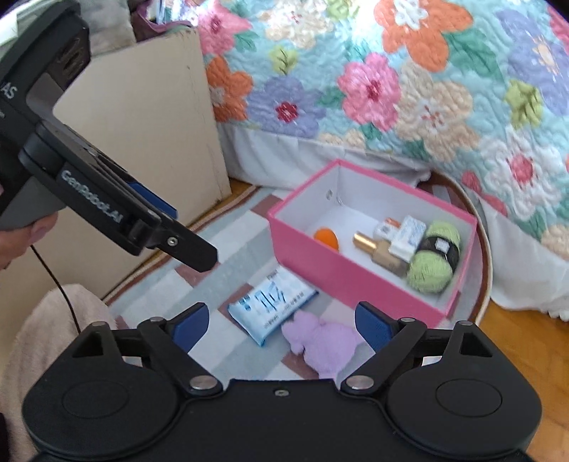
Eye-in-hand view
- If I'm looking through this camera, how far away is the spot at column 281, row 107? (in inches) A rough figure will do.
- around 20 inches
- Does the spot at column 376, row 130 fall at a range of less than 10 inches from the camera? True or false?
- false
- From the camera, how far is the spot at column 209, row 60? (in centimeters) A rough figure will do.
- around 45 centimeters
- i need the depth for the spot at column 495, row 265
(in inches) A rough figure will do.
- around 14 inches
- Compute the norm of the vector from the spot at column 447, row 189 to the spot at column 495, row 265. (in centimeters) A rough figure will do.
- around 17 centimeters
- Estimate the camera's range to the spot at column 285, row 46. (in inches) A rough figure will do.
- around 16 inches
